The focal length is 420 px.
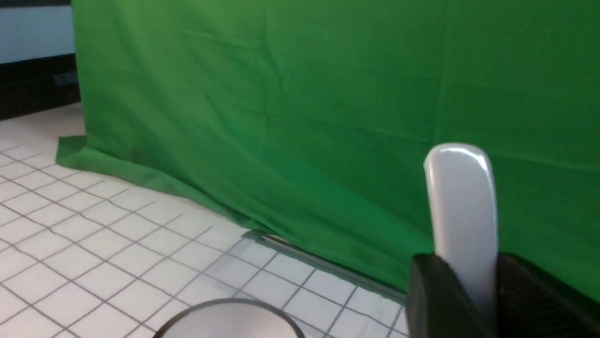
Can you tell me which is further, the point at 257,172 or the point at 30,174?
the point at 30,174

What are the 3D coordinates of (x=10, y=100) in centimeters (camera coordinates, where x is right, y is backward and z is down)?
(-75.4, -107.6, -19.2)

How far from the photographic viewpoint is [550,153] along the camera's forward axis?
0.339m

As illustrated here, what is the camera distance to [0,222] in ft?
1.604

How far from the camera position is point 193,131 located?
53.1 cm

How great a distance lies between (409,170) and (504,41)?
0.443ft

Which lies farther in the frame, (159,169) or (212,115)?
(159,169)

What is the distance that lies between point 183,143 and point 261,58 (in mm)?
166

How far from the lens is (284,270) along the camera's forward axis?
45.0cm

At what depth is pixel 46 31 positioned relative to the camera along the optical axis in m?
1.079

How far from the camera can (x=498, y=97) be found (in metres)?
0.343

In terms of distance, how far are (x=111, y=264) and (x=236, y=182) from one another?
161 mm

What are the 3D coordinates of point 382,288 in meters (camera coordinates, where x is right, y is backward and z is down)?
(0.075, -0.432, 0.113)

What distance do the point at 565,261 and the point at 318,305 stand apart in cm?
21.7

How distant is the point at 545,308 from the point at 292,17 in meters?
0.380

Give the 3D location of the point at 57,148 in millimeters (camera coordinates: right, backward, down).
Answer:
(-394, -671, -44)

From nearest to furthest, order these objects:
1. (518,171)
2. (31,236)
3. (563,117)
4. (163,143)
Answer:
(563,117) < (518,171) < (31,236) < (163,143)

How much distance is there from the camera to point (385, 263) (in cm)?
43.5

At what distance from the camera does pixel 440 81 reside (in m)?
0.363

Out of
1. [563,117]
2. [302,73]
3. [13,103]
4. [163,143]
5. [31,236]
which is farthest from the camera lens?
[13,103]

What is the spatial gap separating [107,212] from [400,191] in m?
0.354

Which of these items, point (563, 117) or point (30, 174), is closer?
point (563, 117)

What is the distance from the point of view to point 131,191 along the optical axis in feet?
1.875
